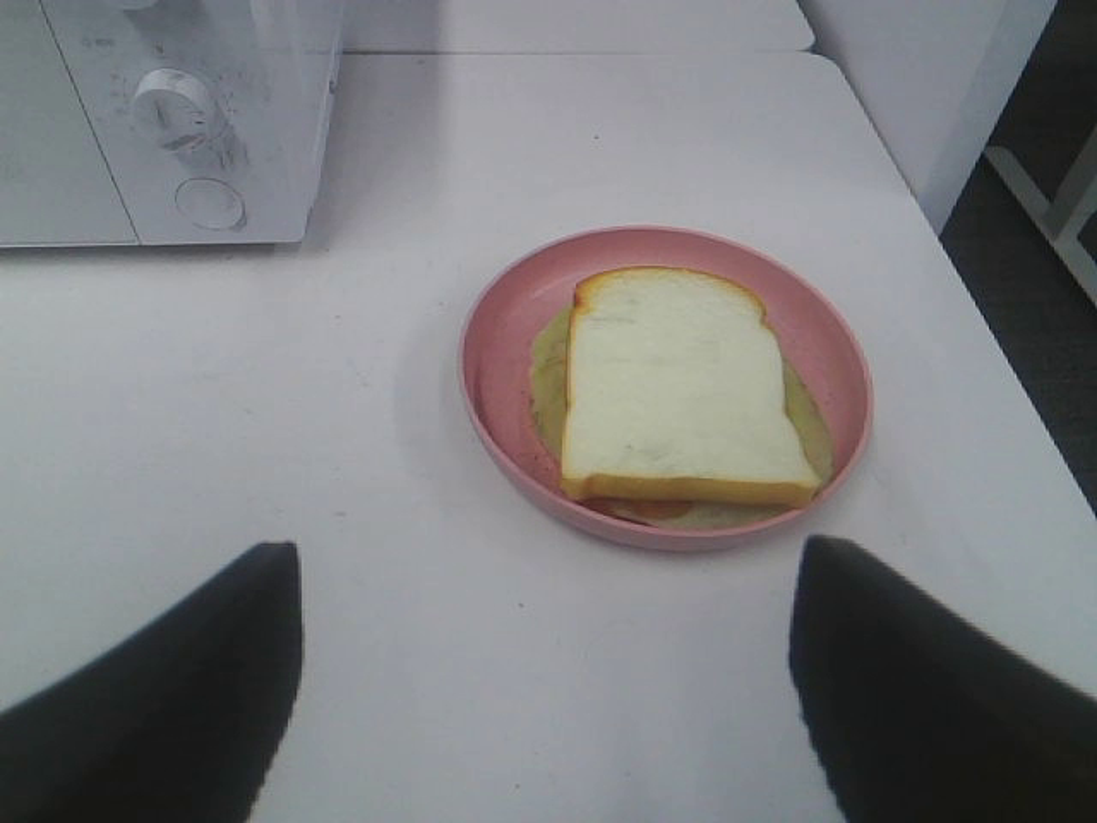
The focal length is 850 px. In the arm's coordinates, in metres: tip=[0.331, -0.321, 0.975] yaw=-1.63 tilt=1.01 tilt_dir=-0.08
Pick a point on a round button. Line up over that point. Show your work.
Round button: pixel (208, 201)
Spot straight below the gripper: below the image
Gap right in the image ≈ -0.174 m
Gap up in the image ≈ 0.320 m
Image right, in the arm's axes = (cos(yaw), sin(yaw)) = (cos(-1.63), sin(-1.63)) = (-0.059, -0.998)
Image up, in the arm's axes = (-sin(yaw), cos(yaw)) = (0.998, -0.059)
Move = gap right × image right + gap up × image up = -0.174 × (-0.059, -0.998) + 0.320 × (0.998, -0.059) = (0.330, 0.155) m
Goal = tip + move = (0.331, -0.321) + (0.330, 0.155) = (0.661, -0.166) m
Distance to move = √(0.330² + 0.155²) = 0.365 m
Already lined up (within 0.02 m)? 0.365 ≥ 0.02, so no
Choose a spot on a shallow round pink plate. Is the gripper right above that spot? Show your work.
Shallow round pink plate: pixel (523, 299)
Spot straight below the gripper: below the image
Gap right in the image ≈ 0.001 m
Gap up in the image ≈ 0.281 m
Image right, in the arm's axes = (cos(yaw), sin(yaw)) = (cos(-1.63), sin(-1.63)) = (-0.059, -0.998)
Image up, in the arm's axes = (-sin(yaw), cos(yaw)) = (0.998, -0.059)
Move = gap right × image right + gap up × image up = 0.001 × (-0.059, -0.998) + 0.281 × (0.998, -0.059) = (0.280, -0.018) m
Goal = tip + move = (0.331, -0.321) + (0.280, -0.018) = (0.611, -0.339) m
Distance to move = √(0.280² + (-0.018)²) = 0.281 m
Lined up (within 0.02 m)? 0.281 ≥ 0.02, so no
